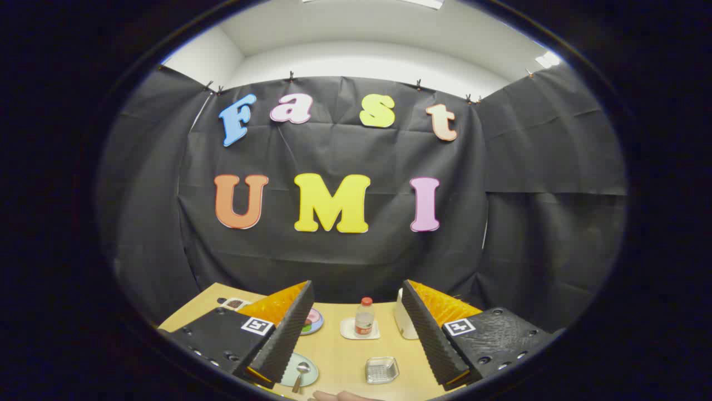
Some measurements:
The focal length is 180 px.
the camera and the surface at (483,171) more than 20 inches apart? yes
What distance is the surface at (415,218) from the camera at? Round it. 33 inches
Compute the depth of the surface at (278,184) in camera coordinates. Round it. 30 inches
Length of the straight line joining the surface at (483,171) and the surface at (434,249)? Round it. 22 inches
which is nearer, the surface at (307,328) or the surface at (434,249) the surface at (307,328)
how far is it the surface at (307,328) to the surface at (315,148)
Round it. 35 inches
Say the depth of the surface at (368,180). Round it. 32 inches
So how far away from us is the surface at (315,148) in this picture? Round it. 31 inches
